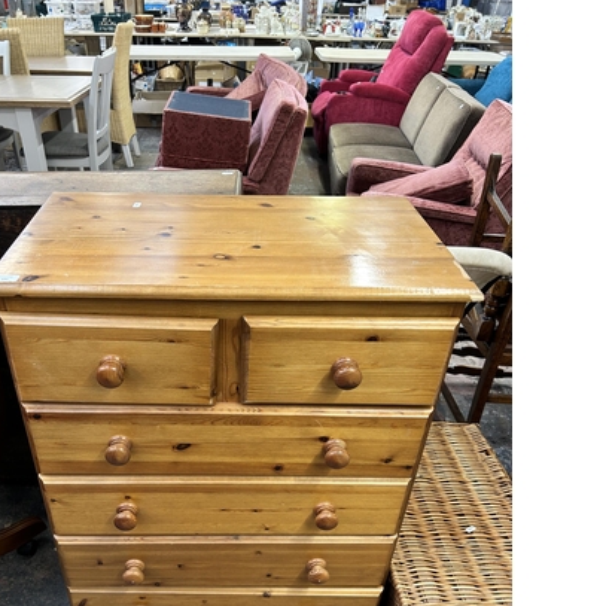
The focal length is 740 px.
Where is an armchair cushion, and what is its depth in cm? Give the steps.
Location: (432, 185)
Edges: (367, 192), (472, 183)
Apparent size = sqrt((472 - 367)^2 + (192 - 183)^2) = 105 px
True size: about 42.6 cm
Depth = focal length * true size / apparent size = 740 * 42.6 / 105 = 300.2 cm
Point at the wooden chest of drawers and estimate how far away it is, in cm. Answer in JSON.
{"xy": [225, 404], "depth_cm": 150.9}
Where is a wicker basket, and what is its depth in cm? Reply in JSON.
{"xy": [453, 557], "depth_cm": 188.6}
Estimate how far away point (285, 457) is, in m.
1.573
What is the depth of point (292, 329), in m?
1.394
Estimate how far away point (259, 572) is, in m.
1.776
